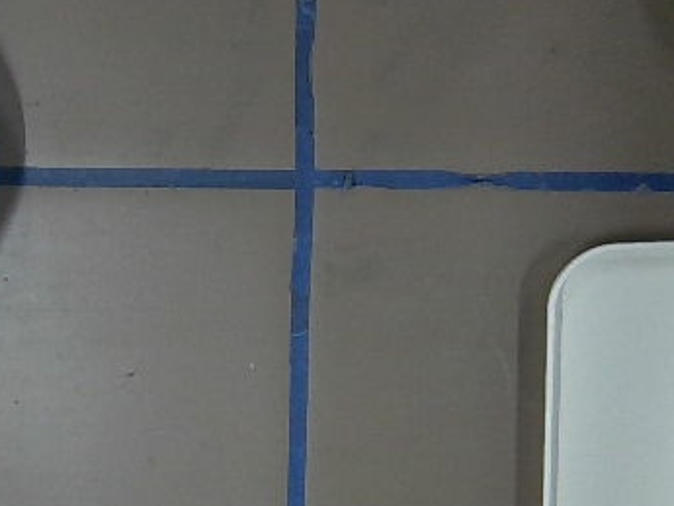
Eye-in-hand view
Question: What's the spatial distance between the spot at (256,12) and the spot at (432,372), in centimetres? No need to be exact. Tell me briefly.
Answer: A string stretched from the spot at (256,12) to the spot at (432,372) would measure 21 cm.

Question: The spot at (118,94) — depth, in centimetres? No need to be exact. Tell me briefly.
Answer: The camera sees the spot at (118,94) at a depth of 47 cm.

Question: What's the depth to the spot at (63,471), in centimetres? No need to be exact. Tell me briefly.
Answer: Measured from the camera, the spot at (63,471) is 50 cm away.

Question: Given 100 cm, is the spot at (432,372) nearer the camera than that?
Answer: yes

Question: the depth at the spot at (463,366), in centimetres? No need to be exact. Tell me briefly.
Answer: The distance between the lens and the spot at (463,366) is 50 cm.

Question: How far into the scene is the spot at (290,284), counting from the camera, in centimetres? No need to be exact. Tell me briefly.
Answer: In this image, the depth of the spot at (290,284) is roughly 49 cm.

